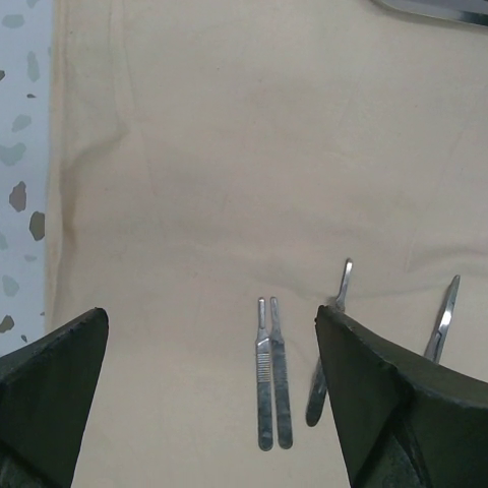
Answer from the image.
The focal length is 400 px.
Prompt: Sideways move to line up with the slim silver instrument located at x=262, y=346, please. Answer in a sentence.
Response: The horizontal offset in the image from the tool tip to the slim silver instrument located at x=262, y=346 is 30 mm to the right.

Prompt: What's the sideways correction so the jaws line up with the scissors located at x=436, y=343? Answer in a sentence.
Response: The left/right gap between the gripper fingers and the scissors located at x=436, y=343 measures 159 mm to the right.

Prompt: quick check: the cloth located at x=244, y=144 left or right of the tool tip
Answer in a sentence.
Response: To reach the cloth located at x=244, y=144, the hand has to go right.

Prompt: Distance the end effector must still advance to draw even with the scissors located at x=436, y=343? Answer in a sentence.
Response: Only counting the approach direction, the scissors located at x=436, y=343 are forward of the fingertip plane by 60 mm.

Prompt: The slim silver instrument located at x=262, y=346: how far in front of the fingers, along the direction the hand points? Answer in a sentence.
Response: Looking down the gripper's axis, the fingertips are behind the slim silver instrument located at x=262, y=346 by 60 mm.

